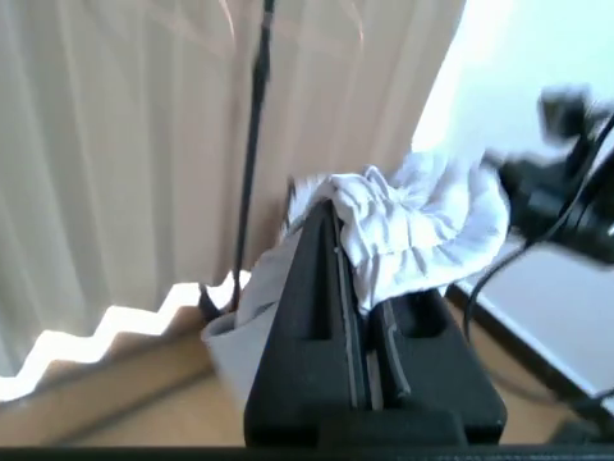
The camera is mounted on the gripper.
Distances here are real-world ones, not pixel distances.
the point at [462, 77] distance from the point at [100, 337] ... 1332 millimeters.
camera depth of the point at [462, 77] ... 1333 millimeters.
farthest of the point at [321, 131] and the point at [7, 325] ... The point at [321, 131].
